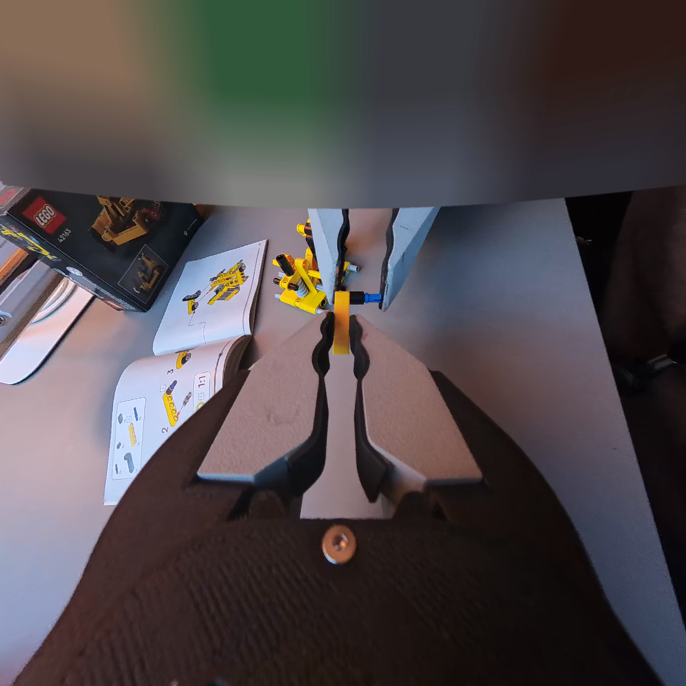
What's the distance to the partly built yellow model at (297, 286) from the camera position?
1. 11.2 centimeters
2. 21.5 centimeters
2
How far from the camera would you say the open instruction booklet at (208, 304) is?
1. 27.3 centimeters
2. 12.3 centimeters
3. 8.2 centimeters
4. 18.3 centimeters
1
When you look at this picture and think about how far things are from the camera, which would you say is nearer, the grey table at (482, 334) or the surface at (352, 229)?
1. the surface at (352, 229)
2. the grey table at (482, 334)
2
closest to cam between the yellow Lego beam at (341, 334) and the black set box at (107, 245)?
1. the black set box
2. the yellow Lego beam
2
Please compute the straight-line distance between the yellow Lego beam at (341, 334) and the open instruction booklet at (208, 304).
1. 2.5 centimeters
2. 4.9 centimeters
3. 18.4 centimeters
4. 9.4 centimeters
3
